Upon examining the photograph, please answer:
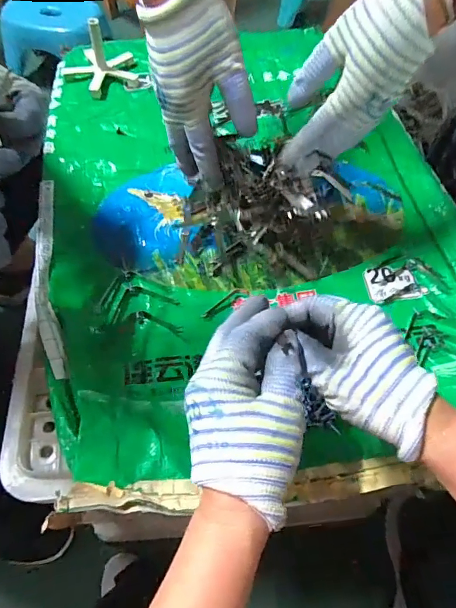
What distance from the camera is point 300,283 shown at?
46.0 centimetres

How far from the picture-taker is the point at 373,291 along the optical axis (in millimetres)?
462

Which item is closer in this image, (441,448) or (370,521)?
(441,448)

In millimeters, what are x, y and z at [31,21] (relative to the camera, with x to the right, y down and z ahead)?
(-545, -784, 1180)

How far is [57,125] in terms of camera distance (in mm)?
568

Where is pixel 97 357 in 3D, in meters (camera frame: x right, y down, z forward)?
(-0.120, 0.049, 0.390)

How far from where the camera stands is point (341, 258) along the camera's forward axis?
0.483 metres

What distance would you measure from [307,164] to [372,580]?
0.639 meters

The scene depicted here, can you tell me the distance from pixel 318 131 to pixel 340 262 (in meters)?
0.160

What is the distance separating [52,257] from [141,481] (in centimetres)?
25.1

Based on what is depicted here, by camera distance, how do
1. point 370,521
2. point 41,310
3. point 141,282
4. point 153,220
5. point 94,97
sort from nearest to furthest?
point 41,310 < point 141,282 < point 153,220 < point 94,97 < point 370,521

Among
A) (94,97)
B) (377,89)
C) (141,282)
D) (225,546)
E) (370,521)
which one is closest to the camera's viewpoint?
(225,546)

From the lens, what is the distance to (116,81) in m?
0.626

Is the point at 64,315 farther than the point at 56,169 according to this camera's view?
No

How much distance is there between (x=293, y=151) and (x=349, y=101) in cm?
6.5

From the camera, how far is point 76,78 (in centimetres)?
63.1

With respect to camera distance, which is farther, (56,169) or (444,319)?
(56,169)

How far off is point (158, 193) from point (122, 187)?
4.5 cm

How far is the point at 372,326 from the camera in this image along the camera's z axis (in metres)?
0.277

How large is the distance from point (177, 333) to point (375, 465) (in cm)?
21.4

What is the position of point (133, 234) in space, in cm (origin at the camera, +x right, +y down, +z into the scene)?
(-11.0, -8.0, 49.2)

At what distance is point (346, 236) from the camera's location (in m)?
0.496

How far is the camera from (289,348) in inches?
10.88
